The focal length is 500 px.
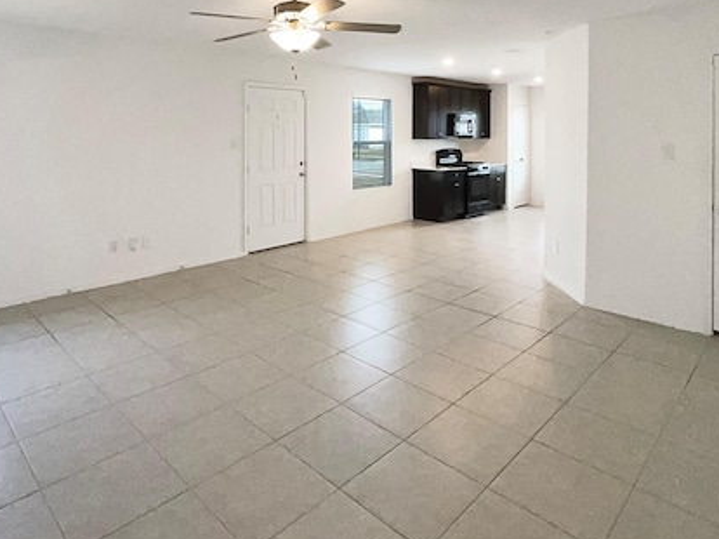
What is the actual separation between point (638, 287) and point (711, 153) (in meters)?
1.16

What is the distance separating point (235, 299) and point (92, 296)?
1.39 meters

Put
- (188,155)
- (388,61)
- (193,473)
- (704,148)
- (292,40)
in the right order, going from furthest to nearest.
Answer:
(388,61), (188,155), (704,148), (292,40), (193,473)

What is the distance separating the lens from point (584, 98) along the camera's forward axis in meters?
4.25

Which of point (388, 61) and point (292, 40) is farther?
point (388, 61)

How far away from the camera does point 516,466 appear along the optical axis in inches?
93.6

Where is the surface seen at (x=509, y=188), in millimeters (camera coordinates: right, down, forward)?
(2923, -1634, 9718)

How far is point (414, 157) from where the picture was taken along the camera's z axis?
8.46m

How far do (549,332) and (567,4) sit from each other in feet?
8.12

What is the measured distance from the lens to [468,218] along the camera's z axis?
870 cm

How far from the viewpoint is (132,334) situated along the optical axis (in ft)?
12.5

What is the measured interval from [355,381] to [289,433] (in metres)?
0.64

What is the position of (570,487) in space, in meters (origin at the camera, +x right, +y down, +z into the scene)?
(0.89, 0.90, 2.26)

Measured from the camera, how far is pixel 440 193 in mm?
8260

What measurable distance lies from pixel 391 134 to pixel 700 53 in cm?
480

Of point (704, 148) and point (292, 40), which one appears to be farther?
point (704, 148)

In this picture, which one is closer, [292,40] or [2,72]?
[292,40]

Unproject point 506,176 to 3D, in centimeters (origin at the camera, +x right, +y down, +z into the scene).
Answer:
(283, -186, 962)

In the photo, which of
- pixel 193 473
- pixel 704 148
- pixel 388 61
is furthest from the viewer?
pixel 388 61

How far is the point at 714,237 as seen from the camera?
12.5ft

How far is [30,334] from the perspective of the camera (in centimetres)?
379

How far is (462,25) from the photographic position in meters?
4.30

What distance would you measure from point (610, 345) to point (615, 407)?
94 cm
